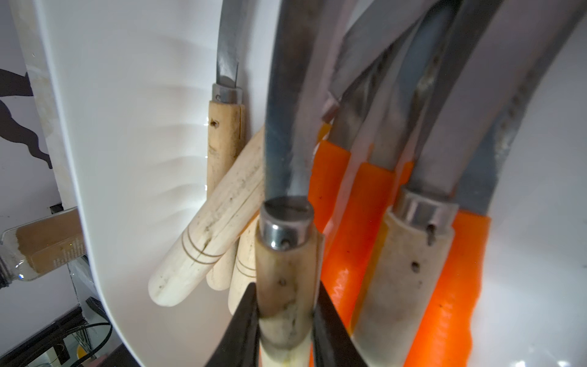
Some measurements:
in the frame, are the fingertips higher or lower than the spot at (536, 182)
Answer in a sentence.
In the frame, the fingertips appear lower than the spot at (536, 182).
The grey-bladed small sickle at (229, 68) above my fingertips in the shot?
Yes.
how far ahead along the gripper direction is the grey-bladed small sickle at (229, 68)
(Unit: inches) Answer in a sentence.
Along the gripper's pointing direction, the grey-bladed small sickle at (229, 68) lies ahead of the fingertips by 2.5in.
